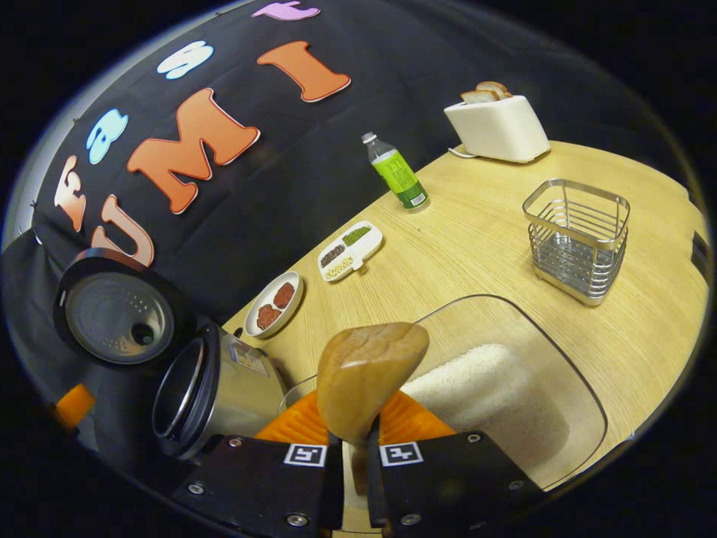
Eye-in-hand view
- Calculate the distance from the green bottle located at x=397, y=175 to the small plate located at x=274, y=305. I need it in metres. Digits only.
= 0.431
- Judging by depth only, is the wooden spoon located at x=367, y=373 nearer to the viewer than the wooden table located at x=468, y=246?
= yes
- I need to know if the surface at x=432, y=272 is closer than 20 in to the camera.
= yes
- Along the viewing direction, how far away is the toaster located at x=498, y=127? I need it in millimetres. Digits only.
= 315
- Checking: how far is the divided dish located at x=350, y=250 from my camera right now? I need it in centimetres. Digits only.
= 50.6
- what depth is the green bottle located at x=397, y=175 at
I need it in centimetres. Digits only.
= 41.6
